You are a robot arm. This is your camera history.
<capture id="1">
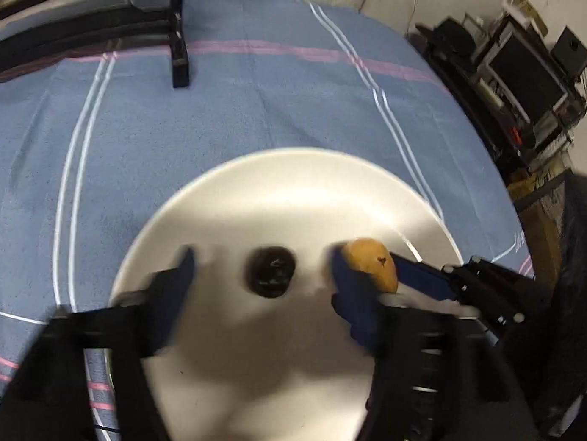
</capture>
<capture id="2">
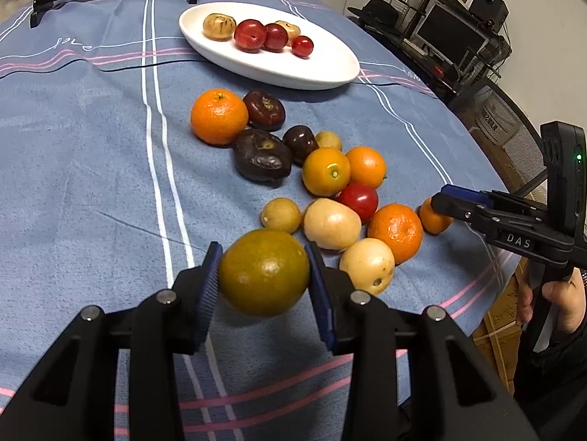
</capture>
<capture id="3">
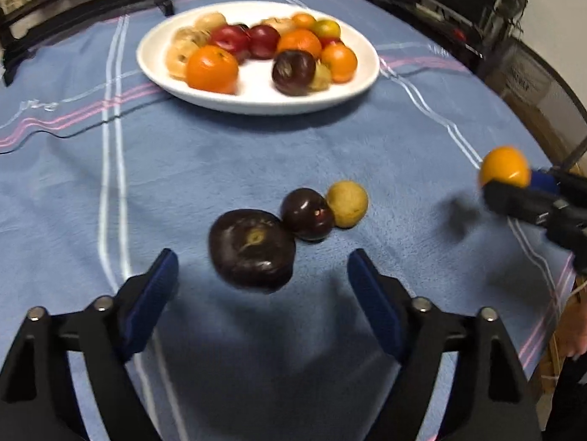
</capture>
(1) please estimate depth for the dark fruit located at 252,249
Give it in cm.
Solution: ~12.5 centimetres
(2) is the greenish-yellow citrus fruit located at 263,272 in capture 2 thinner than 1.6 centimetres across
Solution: no
